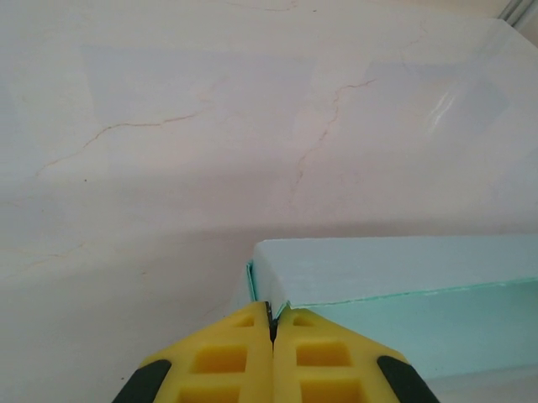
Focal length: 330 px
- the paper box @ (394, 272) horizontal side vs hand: right
